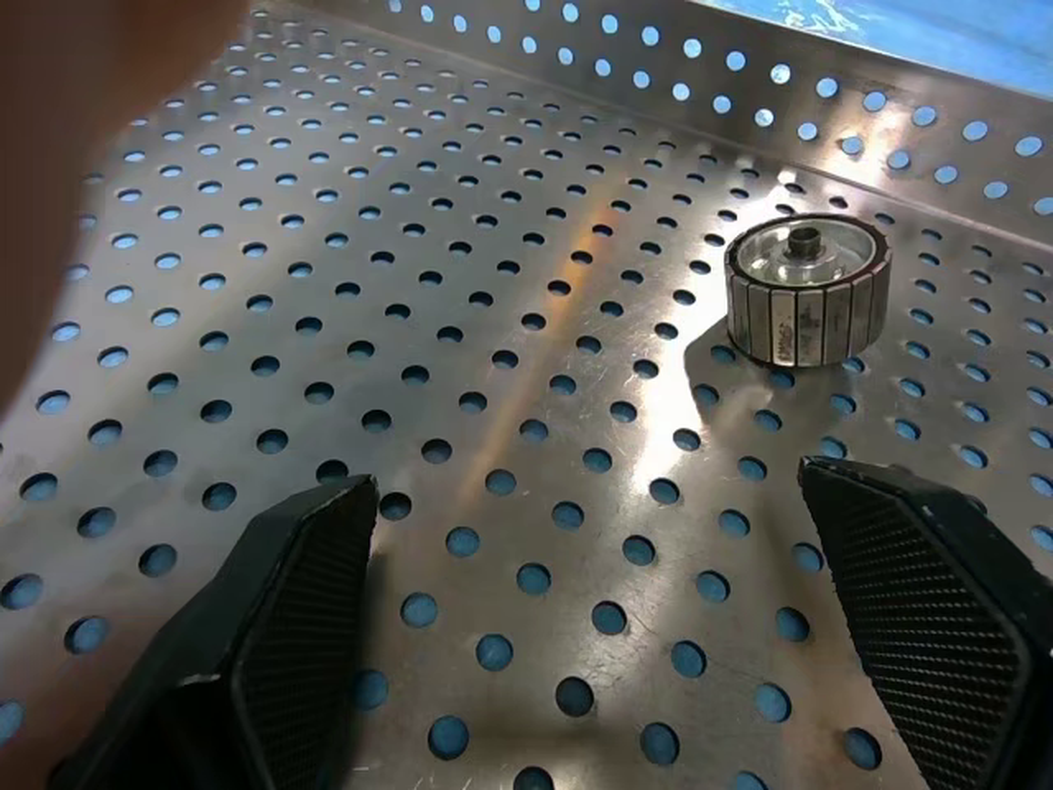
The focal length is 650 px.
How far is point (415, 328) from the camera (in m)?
0.160
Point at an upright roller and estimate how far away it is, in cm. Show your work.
Position in the image: (808, 288)
Edge pixels: (728, 291), (887, 291)
Size in pixels = 887 - 728 = 159 px
Actual size ≈ 3.5 cm
Depth = focal length * actual size / size in pixels = 650 * 3.5 / 159 = 14.3 cm
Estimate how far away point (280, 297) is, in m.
0.164
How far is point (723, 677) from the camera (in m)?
0.109
